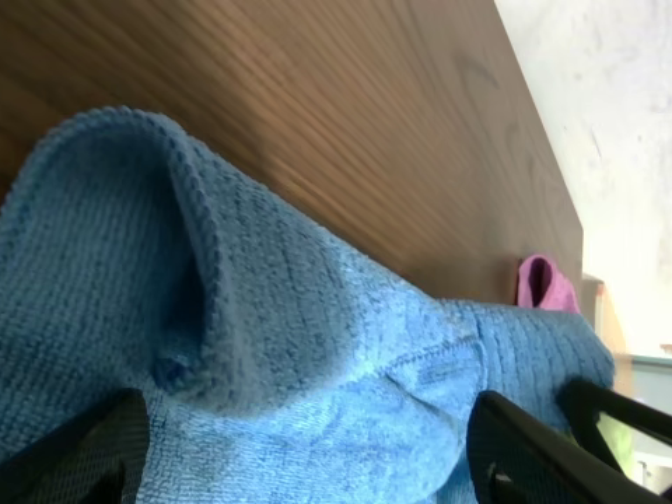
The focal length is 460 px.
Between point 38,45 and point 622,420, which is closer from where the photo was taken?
point 38,45

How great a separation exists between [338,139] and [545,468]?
0.158 m

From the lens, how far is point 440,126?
30.0 centimetres

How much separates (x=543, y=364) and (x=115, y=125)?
8.73 inches

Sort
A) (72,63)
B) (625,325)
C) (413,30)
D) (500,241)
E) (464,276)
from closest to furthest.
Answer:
(72,63)
(413,30)
(464,276)
(500,241)
(625,325)

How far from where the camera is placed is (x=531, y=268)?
484 millimetres

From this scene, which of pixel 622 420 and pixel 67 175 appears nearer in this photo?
pixel 67 175

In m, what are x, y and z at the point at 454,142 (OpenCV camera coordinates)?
(0.081, -0.076, 0.322)

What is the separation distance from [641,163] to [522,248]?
284 mm

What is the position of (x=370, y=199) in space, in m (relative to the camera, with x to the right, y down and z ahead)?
(0.016, -0.026, 0.226)

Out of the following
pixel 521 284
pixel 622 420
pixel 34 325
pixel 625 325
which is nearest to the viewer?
pixel 34 325

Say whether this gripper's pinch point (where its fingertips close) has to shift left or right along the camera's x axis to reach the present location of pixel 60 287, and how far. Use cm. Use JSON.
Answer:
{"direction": "left", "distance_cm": 4.7}

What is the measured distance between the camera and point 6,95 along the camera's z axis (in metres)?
0.094

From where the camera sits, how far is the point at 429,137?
0.285 metres

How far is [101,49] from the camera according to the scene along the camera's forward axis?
11.1 cm

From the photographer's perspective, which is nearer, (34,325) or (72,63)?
(34,325)

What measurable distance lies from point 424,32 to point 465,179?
0.361 feet

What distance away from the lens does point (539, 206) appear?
0.563 meters

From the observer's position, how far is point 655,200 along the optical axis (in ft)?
2.408

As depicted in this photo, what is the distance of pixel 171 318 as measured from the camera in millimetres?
106

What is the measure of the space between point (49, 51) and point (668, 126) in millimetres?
654

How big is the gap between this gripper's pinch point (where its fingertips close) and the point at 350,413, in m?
0.085

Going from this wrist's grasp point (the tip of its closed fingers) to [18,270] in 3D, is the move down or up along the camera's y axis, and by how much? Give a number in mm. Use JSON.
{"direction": "up", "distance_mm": 30}

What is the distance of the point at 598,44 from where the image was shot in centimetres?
45.0

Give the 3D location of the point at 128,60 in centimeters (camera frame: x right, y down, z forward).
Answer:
(-5.6, -5.1, 11.7)

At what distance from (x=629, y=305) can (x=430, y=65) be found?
1.335m

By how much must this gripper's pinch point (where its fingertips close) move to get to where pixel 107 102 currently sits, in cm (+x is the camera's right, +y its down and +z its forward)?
(-5.1, -7.2, 1.8)
